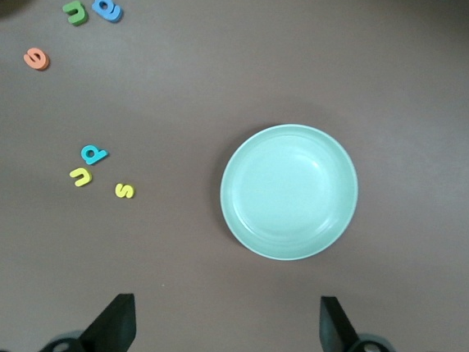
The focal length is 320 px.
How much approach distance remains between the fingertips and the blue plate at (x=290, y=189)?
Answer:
12.4 inches
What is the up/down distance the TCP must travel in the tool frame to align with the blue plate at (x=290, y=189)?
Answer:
0.8 inches up
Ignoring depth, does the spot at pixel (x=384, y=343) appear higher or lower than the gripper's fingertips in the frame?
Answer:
lower
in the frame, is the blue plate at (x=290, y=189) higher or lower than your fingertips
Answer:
higher
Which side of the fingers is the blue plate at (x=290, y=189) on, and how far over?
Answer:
2.9 inches right
